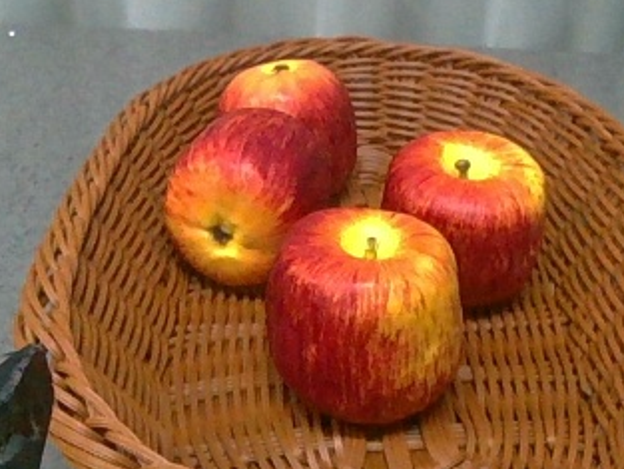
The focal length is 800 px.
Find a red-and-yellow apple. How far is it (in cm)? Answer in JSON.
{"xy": [254, 170], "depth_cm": 30.8}
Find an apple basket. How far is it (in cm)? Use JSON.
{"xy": [561, 468], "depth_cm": 25.9}
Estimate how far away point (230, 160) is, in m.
0.310
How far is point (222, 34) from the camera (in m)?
0.668
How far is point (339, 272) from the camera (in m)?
0.247
